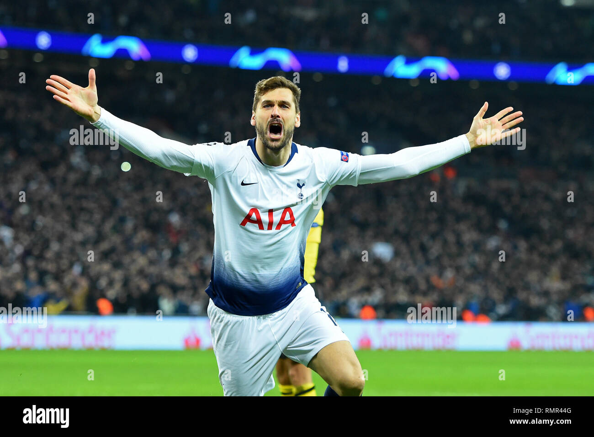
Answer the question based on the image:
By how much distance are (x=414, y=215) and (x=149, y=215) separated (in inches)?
398

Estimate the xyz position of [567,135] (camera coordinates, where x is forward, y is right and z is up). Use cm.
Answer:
(3303, 1247, 381)

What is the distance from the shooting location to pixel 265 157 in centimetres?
577

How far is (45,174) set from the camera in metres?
24.6

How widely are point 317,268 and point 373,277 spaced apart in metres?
1.94

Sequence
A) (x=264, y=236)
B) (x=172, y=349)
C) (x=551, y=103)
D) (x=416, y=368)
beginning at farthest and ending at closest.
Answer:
(x=551, y=103)
(x=172, y=349)
(x=416, y=368)
(x=264, y=236)

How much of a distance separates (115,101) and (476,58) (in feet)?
49.1

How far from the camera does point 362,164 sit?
594 centimetres

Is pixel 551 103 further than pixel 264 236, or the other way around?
pixel 551 103

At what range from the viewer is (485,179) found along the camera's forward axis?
31.7 m

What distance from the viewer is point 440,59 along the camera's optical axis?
28.6m

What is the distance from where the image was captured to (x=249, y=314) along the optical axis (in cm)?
570

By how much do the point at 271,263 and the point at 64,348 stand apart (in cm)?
1335

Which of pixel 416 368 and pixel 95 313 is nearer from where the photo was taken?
pixel 416 368

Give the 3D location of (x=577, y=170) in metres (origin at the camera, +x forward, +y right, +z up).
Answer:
(32.12, 12.60, 2.16)

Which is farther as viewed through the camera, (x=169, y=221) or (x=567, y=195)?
(x=567, y=195)

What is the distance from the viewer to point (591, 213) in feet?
97.1

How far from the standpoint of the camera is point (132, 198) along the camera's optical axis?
24.8 meters

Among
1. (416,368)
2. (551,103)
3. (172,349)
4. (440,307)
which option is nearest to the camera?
(416,368)

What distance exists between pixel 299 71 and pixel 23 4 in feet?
34.4

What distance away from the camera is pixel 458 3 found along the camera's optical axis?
32906mm

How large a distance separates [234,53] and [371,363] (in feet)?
50.5

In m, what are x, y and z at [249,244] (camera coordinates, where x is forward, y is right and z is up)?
(5.66, -0.37, -0.20)
